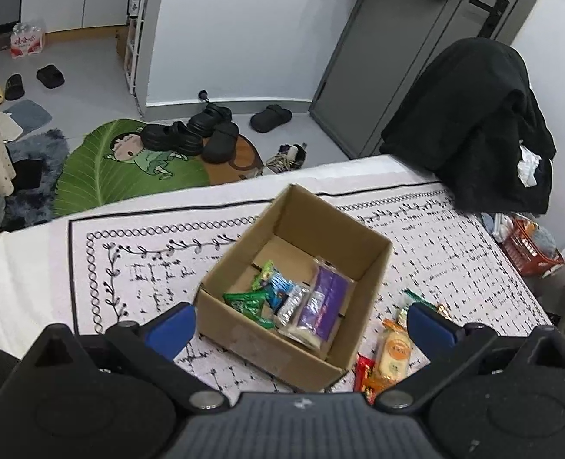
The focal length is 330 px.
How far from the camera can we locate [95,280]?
338mm

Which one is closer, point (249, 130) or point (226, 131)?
point (226, 131)

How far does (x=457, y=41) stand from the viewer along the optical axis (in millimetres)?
649

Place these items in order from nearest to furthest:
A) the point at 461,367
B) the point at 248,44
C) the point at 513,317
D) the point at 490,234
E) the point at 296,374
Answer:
the point at 461,367 → the point at 296,374 → the point at 513,317 → the point at 490,234 → the point at 248,44

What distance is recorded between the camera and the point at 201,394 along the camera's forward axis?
0.207ft

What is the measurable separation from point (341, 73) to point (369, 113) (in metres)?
0.286

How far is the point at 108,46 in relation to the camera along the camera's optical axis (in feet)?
5.358

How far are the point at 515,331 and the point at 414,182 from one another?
38.3 cm

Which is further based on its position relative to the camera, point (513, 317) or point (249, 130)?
point (249, 130)

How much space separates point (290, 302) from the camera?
369 mm

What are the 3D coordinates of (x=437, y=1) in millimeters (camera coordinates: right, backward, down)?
(606, -953, -922)

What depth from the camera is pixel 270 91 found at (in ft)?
4.998

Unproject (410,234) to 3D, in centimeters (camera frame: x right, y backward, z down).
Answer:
(22.9, -55.1, 1.0)

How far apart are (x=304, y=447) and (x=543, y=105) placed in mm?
1199

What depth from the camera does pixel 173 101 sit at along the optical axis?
50.86 inches

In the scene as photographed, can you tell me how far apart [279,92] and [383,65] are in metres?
0.547

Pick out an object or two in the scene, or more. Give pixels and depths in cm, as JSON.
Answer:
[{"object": "cardboard box", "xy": [349, 238], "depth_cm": 41.4}, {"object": "green wrapper", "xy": [246, 302], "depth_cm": 34.7}, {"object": "purple packet", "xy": [323, 301], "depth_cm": 37.1}, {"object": "patterned white cloth", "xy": [139, 268], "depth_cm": 37.0}]

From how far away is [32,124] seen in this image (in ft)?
3.377
